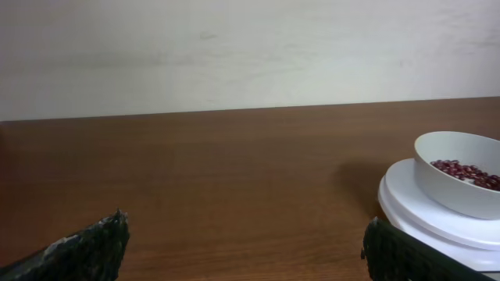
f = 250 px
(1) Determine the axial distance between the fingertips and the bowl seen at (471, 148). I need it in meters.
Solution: About 0.211 meters along the axis.
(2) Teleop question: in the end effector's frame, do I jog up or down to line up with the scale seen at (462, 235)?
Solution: Go down.
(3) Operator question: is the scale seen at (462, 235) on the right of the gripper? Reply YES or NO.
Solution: YES
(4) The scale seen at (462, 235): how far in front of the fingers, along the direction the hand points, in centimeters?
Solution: 11.1 centimeters.
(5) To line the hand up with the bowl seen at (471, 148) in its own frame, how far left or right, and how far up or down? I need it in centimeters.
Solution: Go 28.0 centimeters right and 7.6 centimeters down.
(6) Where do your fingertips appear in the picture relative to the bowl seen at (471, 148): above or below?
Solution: The fingertips appear below the bowl seen at (471, 148) in the picture.
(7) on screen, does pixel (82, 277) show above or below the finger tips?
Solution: In the picture, pixel (82, 277) is below the finger tips.
